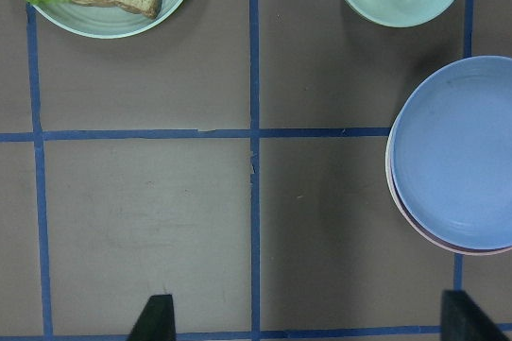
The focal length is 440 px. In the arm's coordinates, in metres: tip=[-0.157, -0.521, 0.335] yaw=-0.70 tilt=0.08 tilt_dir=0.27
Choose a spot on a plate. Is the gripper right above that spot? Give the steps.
Plate: pixel (481, 134)
Where the gripper would land: (270, 181)
Gap right in the image ≈ 0.243 m
Gap up in the image ≈ 0.050 m
Image right, in the arm's axes = (cos(yaw), sin(yaw)) = (cos(-0.70), sin(-0.70)) = (0.765, -0.644)
Image up, in the arm's axes = (-sin(yaw), cos(yaw)) = (0.644, 0.765)
Move = gap right × image right + gap up × image up = 0.243 × (0.765, -0.644) + 0.050 × (0.644, 0.765) = (0.218, -0.118) m
Goal = tip + move = (-0.157, -0.521) + (0.218, -0.118) = (0.061, -0.639) m
Length of the move = √(0.218² + (-0.118)²) = 0.248 m
Lined up (within 0.02 m)? 0.248 ≥ 0.02, so no
